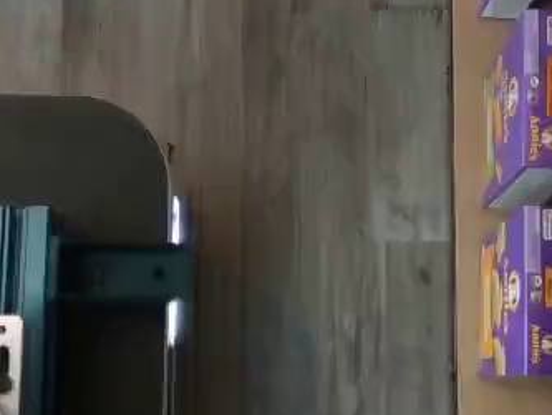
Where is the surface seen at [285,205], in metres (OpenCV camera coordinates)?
(0.011, -0.003, 1.076)

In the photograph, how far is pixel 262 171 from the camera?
1.082 metres

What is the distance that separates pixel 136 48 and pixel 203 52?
0.238 ft

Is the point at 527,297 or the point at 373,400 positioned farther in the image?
the point at 373,400

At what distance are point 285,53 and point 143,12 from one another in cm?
16.4

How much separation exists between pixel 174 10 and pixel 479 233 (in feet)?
1.372

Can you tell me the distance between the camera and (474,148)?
0.994 meters

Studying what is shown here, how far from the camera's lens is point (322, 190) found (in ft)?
3.532

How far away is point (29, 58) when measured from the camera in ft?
3.651

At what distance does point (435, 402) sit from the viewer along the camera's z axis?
3.414 ft

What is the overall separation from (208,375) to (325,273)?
0.165 metres

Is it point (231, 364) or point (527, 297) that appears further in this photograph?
point (231, 364)

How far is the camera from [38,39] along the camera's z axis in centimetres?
111.6

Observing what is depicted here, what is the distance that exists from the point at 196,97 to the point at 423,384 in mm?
394

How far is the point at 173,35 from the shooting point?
110.9 cm

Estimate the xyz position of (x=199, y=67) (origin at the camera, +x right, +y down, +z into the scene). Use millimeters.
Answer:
(-83, -153, 1102)

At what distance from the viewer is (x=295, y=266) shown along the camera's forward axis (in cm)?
106.7

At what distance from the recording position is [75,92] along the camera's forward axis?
3.625ft

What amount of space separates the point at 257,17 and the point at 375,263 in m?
0.301

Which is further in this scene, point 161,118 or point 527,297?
point 161,118

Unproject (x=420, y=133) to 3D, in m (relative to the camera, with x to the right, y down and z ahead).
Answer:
(0.157, -0.080, 1.080)
